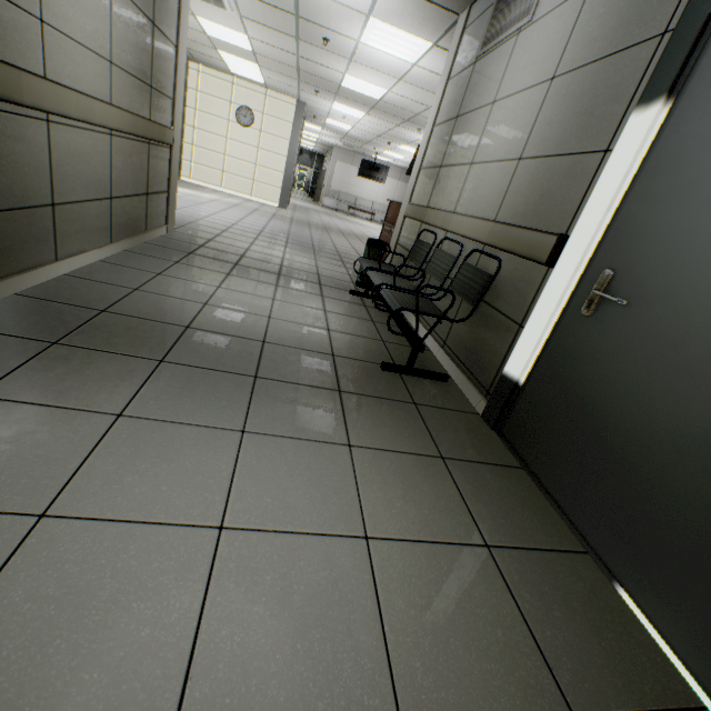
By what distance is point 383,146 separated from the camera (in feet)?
49.6

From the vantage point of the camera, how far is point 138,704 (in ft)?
2.46

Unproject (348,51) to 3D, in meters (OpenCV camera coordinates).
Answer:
(-0.13, -5.38, 6.29)

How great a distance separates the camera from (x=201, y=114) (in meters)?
11.2

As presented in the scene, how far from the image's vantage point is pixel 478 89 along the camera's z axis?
3426 mm

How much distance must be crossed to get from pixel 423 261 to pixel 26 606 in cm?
360

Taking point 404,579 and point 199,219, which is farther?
point 199,219

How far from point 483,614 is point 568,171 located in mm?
2259

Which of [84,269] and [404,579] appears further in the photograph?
[84,269]

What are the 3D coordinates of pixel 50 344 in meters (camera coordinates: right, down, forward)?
(-1.53, -0.05, 1.79)

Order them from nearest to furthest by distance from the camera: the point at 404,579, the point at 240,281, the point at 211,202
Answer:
the point at 404,579 < the point at 240,281 < the point at 211,202

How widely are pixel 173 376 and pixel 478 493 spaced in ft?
5.30

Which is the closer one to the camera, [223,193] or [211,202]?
[211,202]

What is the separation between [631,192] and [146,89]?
403 cm

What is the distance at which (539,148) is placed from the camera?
235cm

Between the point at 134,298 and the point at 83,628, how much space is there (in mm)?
2221

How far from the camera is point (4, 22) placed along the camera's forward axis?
176cm

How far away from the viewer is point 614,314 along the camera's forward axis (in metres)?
1.59

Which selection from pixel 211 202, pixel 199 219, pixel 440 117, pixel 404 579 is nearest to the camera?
pixel 404 579

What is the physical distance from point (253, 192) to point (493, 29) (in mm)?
10604

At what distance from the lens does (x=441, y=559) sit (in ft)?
4.21

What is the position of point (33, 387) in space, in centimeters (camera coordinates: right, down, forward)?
(-135, 13, 149)

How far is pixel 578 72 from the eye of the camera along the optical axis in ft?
6.99
